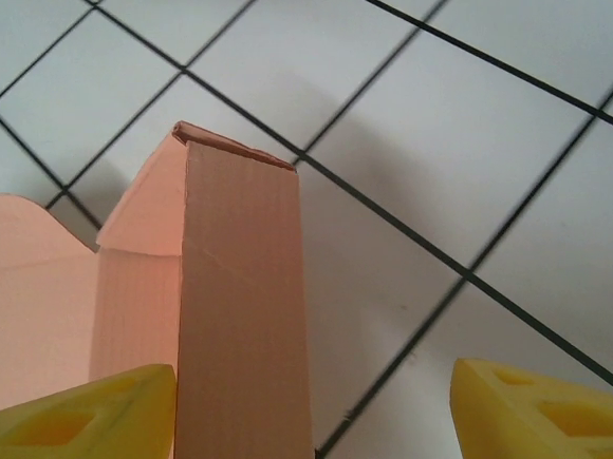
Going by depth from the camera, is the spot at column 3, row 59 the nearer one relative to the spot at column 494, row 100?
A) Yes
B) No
B) No
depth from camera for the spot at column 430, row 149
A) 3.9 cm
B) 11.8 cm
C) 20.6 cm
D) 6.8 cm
C) 20.6 cm
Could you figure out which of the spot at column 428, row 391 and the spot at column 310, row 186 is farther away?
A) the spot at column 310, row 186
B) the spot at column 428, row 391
A) the spot at column 310, row 186
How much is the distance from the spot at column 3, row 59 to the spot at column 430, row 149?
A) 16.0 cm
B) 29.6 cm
B) 29.6 cm
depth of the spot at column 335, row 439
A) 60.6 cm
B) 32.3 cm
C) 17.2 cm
C) 17.2 cm
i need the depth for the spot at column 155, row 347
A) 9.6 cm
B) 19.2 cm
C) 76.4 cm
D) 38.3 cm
B) 19.2 cm
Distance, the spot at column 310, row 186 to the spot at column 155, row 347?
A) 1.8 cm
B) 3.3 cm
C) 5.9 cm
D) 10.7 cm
D) 10.7 cm
